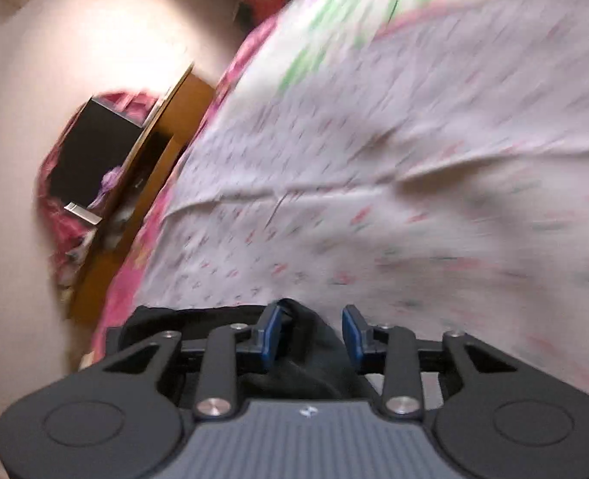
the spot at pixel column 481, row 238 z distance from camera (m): 0.131
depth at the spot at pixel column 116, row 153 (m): 1.511
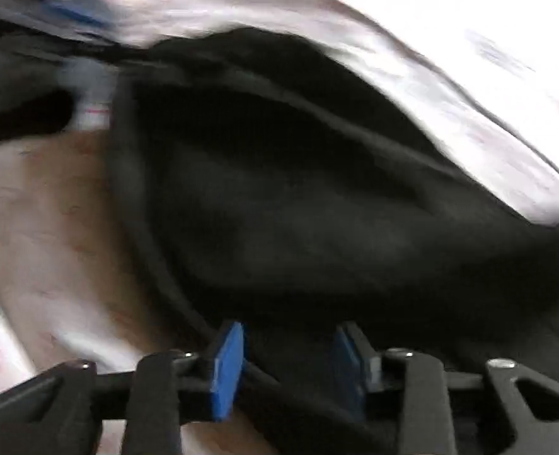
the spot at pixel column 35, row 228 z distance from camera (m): 0.257
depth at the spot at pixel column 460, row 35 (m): 0.587
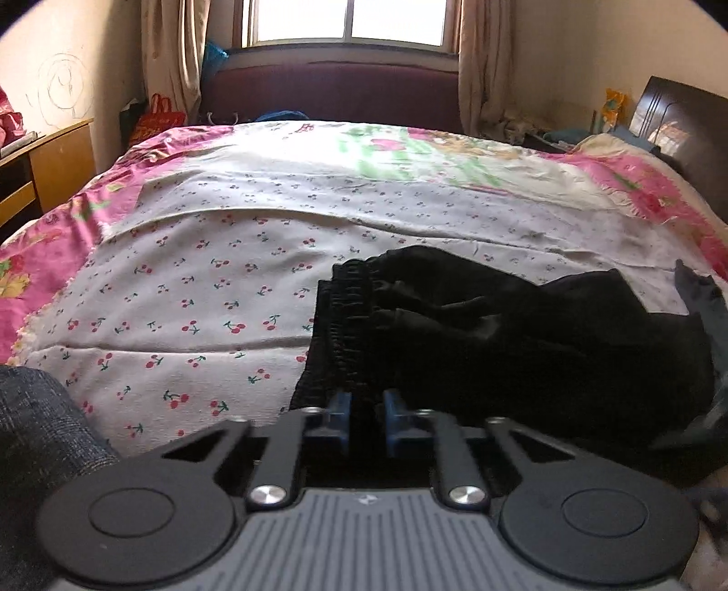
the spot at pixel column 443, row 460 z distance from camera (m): 0.070
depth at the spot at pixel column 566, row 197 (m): 0.614
